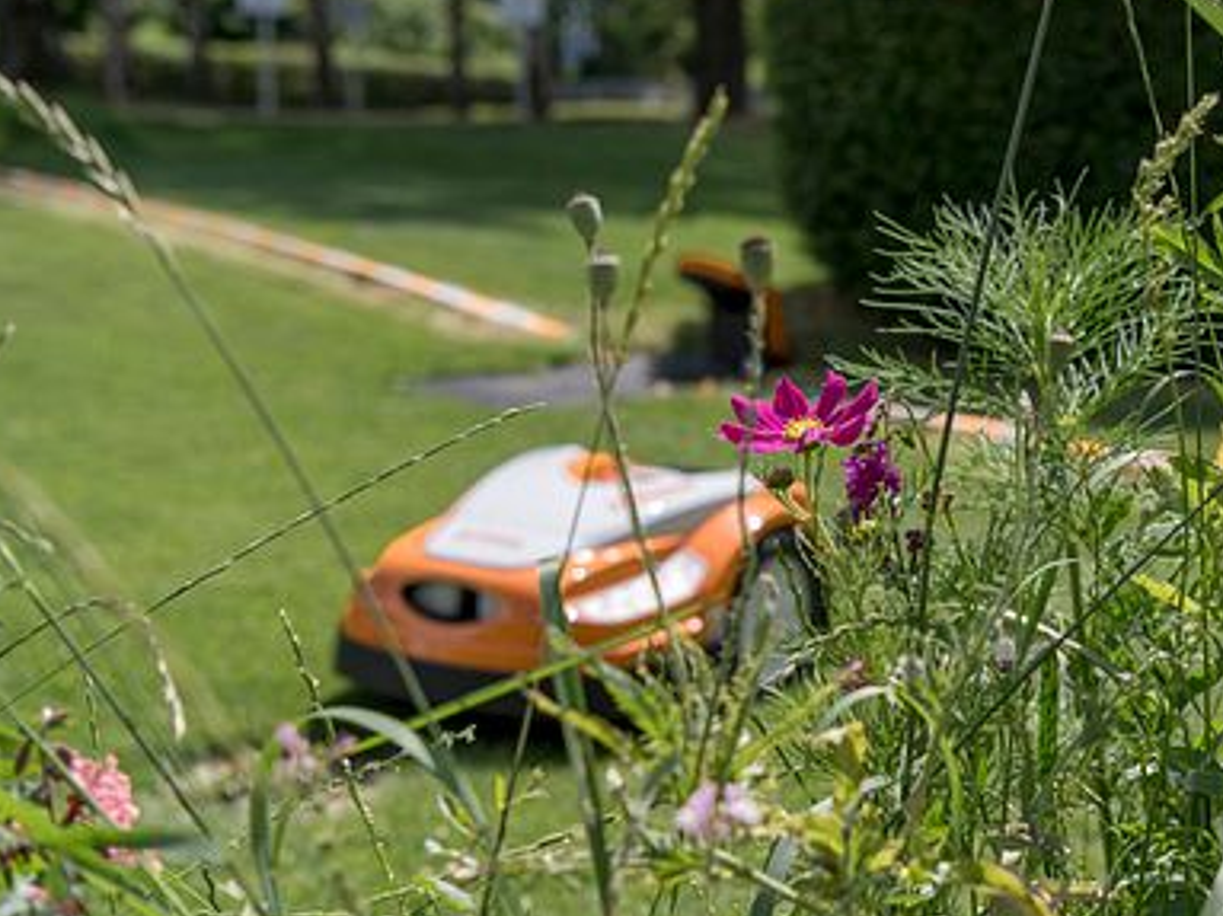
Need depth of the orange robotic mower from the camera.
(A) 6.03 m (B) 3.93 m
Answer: B
